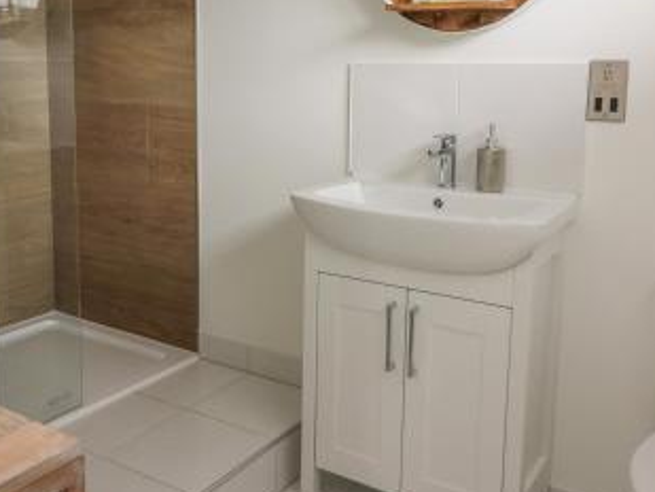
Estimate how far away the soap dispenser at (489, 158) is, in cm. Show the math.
Endpoints: (492, 123), (490, 193)
Actual span ≈ 19.2 cm
Span in the image = √((492 − 490)² + (193 − 123)²) = 70 px
Focal length ≈ 750 px
Depth = focal length × actual span ÷ span in the image = 750 × 19.2 ÷ 70 = 205.7 cm
